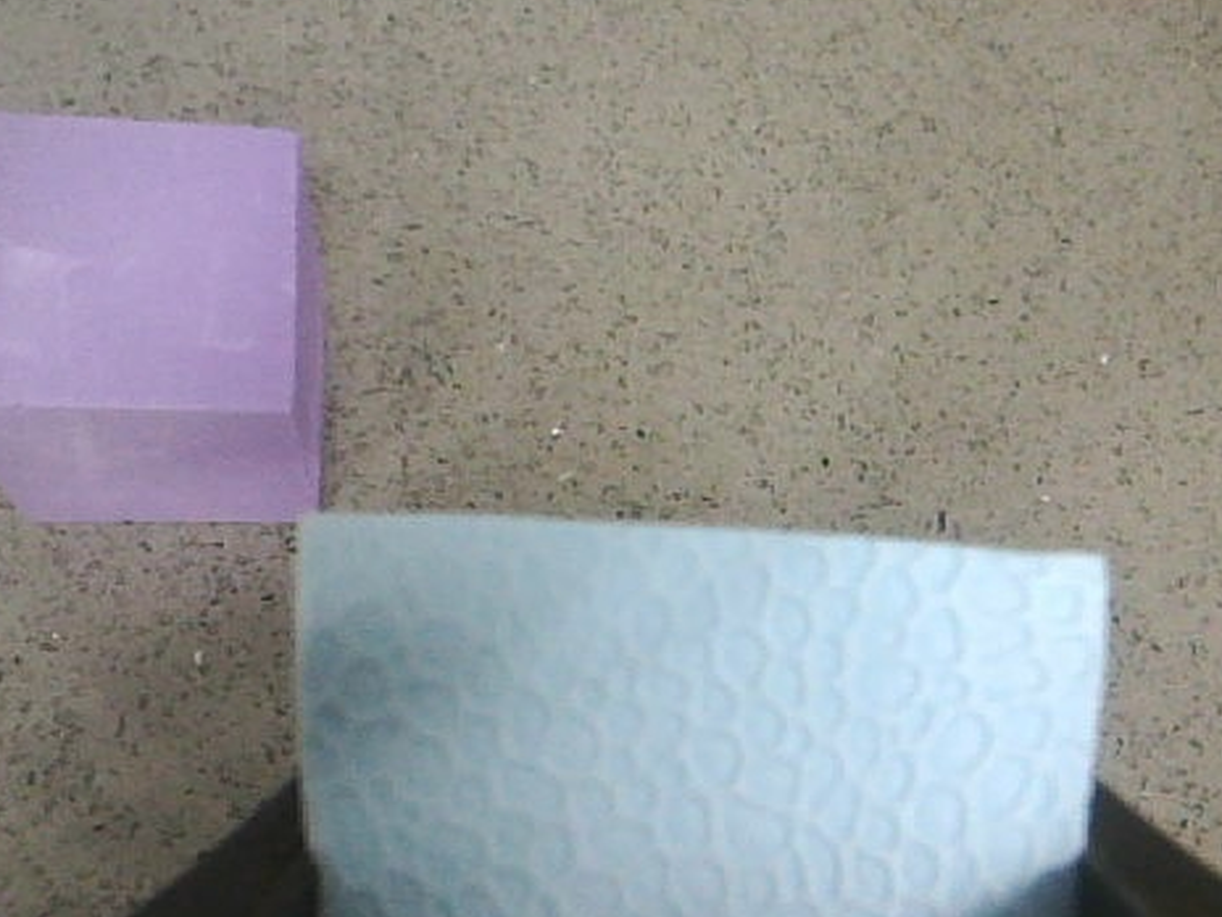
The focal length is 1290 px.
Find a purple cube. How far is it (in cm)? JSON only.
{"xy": [130, 314], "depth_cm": 22.9}
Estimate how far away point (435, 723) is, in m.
0.093
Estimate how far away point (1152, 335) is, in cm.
34.7
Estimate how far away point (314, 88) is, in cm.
32.2
